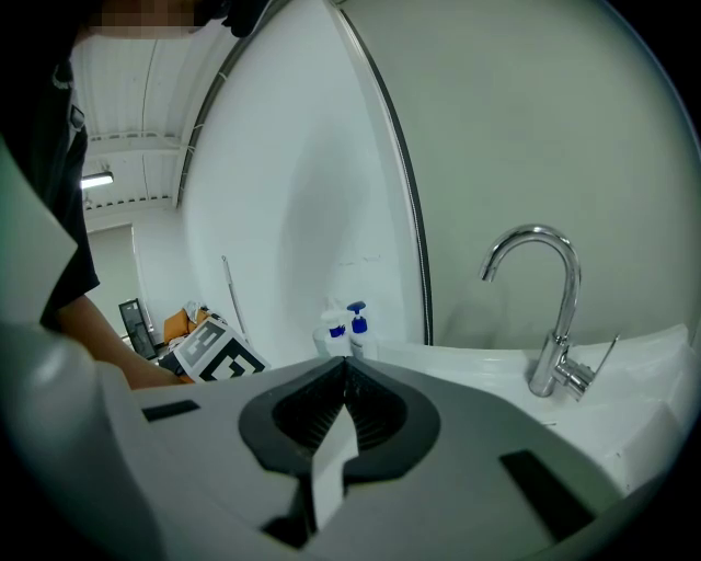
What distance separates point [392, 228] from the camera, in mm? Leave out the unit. 309
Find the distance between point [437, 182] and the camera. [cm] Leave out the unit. 38.0
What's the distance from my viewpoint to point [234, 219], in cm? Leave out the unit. 70.6
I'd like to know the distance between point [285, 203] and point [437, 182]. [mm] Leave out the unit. 442
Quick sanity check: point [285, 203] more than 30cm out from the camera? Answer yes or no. yes
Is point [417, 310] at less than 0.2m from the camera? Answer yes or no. no
